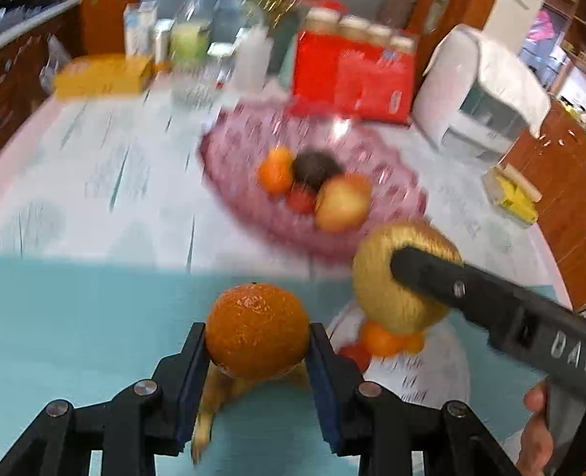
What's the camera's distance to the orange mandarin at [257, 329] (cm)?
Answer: 10.1
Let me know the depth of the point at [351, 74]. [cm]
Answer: 47.9
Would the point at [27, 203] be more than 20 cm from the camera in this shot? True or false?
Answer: True.
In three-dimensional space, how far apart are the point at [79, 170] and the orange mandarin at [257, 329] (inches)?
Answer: 14.3
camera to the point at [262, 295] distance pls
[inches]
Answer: 4.4
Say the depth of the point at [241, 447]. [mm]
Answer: 198
